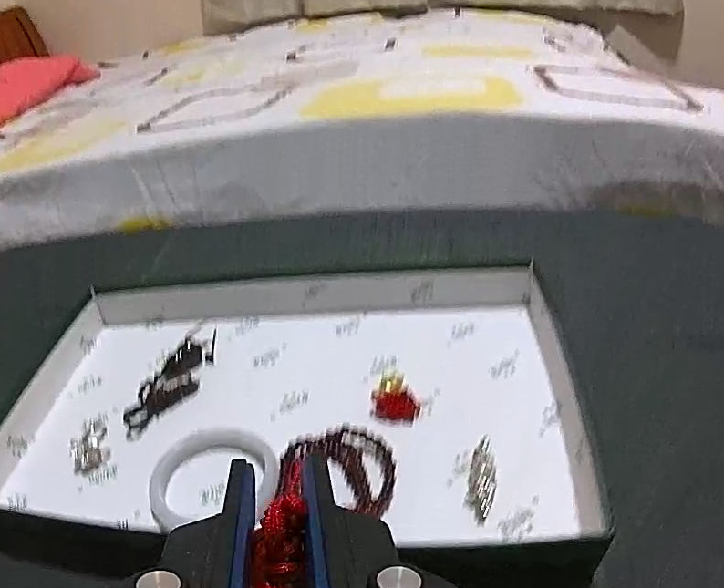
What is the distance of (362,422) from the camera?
29.9 centimetres

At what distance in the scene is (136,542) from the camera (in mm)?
212

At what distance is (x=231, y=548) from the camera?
8.0 centimetres

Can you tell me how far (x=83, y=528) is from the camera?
8.32 inches

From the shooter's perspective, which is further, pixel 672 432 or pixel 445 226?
pixel 445 226

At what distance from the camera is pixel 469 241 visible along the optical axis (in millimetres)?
494

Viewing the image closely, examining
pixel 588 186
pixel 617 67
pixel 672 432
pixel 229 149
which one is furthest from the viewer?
pixel 617 67

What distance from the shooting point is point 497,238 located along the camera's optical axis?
1.620 ft

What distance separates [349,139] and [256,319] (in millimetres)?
261

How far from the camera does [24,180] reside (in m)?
0.658

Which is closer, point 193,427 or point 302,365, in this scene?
point 193,427

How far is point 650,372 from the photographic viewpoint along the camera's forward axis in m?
0.309

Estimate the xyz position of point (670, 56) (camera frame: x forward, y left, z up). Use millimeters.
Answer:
(1665, -1137, 862)

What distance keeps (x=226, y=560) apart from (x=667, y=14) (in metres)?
2.093

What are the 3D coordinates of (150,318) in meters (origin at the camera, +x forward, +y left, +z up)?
(0.400, 0.158, -0.017)

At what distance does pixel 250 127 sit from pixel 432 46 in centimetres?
58.6

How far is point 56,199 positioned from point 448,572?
2.202 ft

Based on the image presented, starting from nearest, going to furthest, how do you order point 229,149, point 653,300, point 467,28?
point 653,300 < point 229,149 < point 467,28

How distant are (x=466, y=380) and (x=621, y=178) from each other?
34.0 cm

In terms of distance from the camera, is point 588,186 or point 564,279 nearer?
point 564,279

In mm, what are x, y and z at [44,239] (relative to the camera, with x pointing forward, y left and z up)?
(667, 425, 81)

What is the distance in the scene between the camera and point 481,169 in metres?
0.552

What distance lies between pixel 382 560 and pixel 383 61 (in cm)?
92.7
